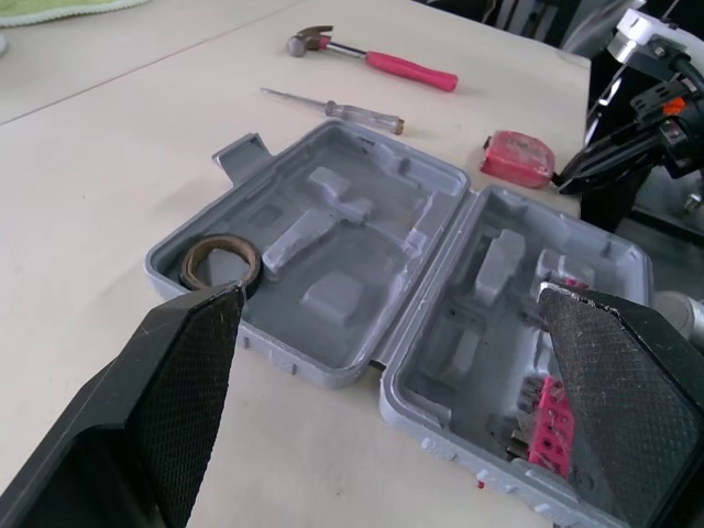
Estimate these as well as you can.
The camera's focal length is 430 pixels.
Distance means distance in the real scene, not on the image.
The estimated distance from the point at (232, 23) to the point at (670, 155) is 43.9 cm.
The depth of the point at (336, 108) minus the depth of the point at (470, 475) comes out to 19.3 cm.
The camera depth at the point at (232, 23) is 47.6 cm.
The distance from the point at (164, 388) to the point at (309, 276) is 17.3 cm.
